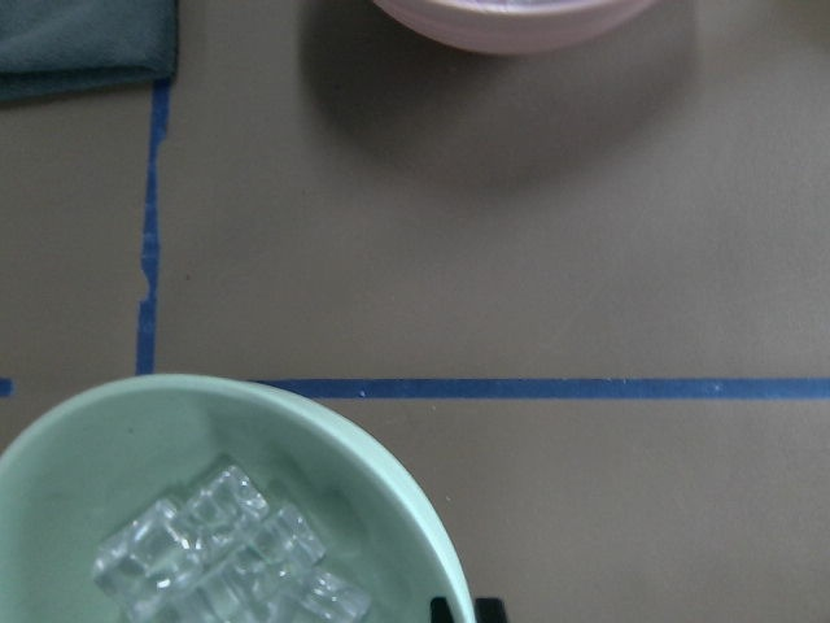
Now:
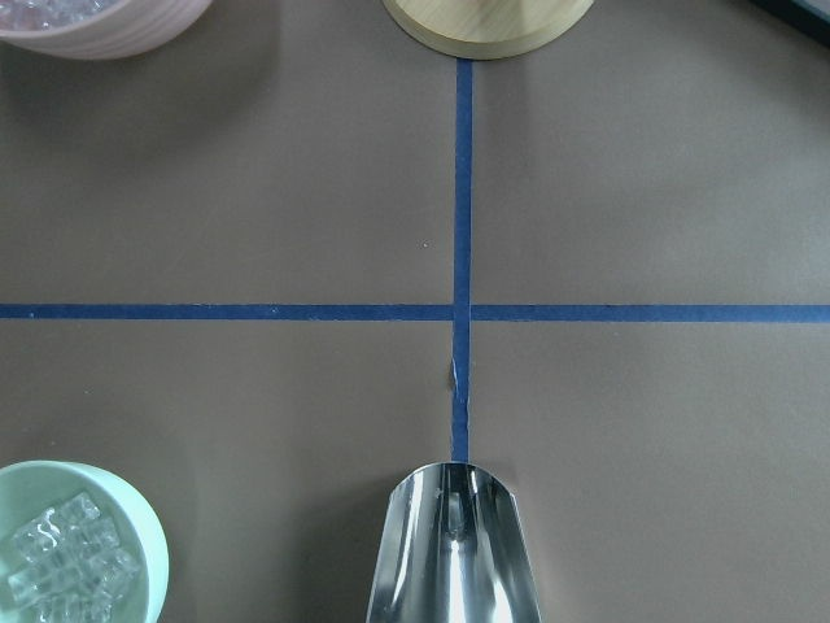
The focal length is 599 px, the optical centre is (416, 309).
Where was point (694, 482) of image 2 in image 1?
out of view
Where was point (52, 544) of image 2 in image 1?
out of view
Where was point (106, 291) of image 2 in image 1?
[472, 361]
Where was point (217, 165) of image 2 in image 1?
[621, 194]
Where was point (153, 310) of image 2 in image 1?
[542, 387]
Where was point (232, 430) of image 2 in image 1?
[667, 550]
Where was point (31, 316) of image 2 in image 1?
[362, 395]
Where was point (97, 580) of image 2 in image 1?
out of view
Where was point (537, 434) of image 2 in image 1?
out of view
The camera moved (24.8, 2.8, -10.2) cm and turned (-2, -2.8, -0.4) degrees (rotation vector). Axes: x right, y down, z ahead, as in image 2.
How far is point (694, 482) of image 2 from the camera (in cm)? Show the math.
In image 1: out of view, so can't triangulate
Depth by eye ≈ 34.4 cm
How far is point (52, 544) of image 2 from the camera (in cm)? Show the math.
In image 1: out of view, so can't triangulate
Depth by eye ≈ 37.8 cm
